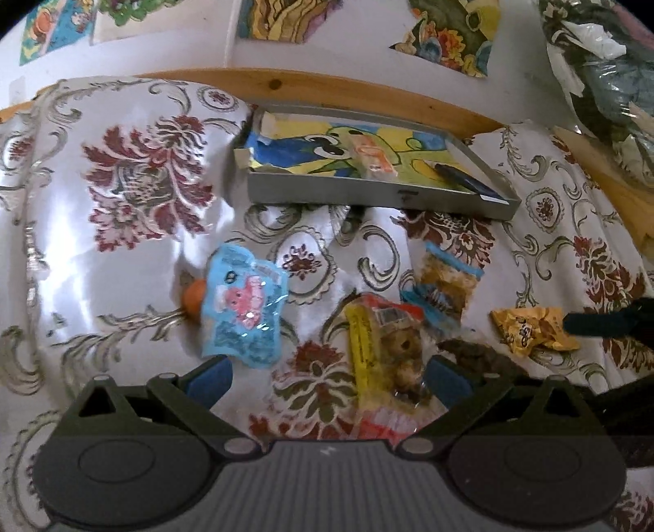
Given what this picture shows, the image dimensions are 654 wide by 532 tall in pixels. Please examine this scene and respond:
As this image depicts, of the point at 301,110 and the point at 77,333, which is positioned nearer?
the point at 77,333

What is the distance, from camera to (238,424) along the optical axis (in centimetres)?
16.3

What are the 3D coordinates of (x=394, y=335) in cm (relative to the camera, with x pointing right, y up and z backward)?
(4.7, -3.7, -21.5)

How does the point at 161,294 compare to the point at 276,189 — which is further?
the point at 276,189

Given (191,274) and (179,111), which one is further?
(179,111)

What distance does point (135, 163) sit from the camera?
0.24 meters

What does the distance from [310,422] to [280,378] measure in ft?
0.12

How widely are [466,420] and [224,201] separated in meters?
0.30

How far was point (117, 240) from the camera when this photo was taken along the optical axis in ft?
0.66

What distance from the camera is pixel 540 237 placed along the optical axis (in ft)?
1.14

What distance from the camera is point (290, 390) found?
19.6 centimetres

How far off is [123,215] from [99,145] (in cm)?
9.4

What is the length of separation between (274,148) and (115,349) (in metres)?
0.32

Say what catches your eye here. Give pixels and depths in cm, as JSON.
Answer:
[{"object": "patterned cloth", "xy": [123, 253], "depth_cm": 20.2}, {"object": "wooden rail", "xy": [368, 88], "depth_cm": 44.1}, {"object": "red-and-yellow pack", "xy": [380, 348], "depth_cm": 20.8}, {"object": "blue pouch", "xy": [245, 311], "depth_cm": 20.7}]

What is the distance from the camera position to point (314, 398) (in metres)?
0.20

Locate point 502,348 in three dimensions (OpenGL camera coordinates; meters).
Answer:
(0.168, -0.063, -0.256)

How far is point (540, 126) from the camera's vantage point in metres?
0.41

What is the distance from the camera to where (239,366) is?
0.19 metres
